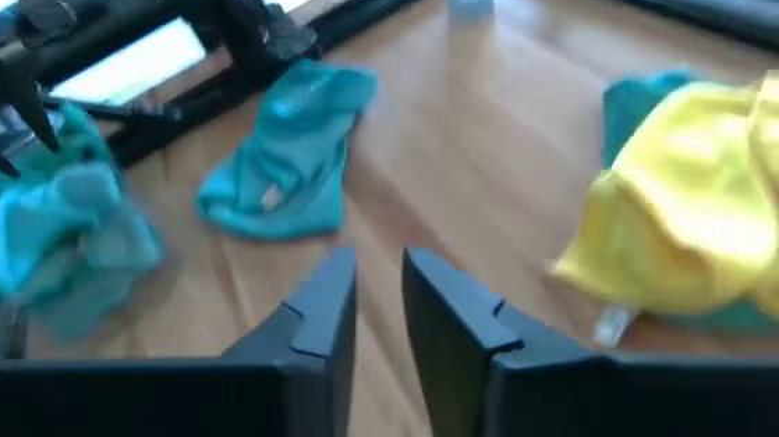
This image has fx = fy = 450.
(1) Check whether the teal towel seen at (269, 195) sits less than 70 cm away from the jaw tips.
Solution: yep
(2) How far must the end effector move forward until its tips are level with the yellow towel seen at (675, 244)?
Solution: Around 14.3 cm to go.
(3) Please report the left/right offset of the yellow towel seen at (675, 244) from the gripper.
Solution: Best guess: 18.8 cm right.
